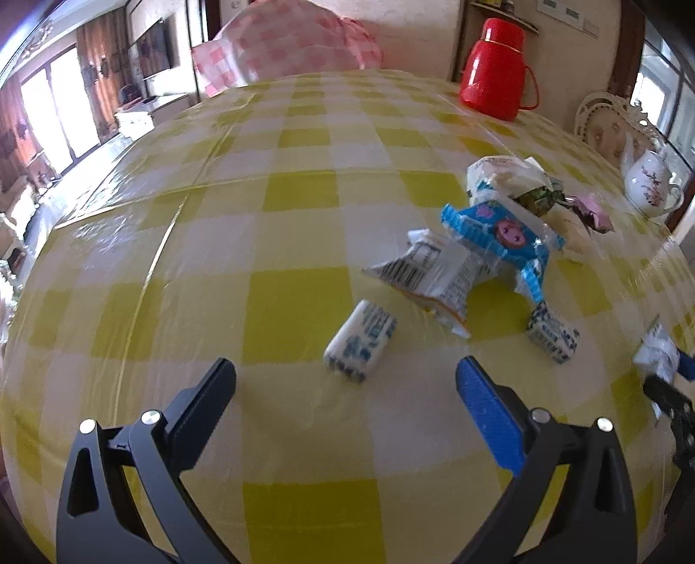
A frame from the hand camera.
| estimated depth of the blue cartoon packet located at <500, 234> (inches) | 5.1 |
| depth to the small white-and-blue candy located at <361, 341> (inches) | 4.4 |
| range to the barcode-printed snack packet located at <435, 278> (inches) | 4.8 |
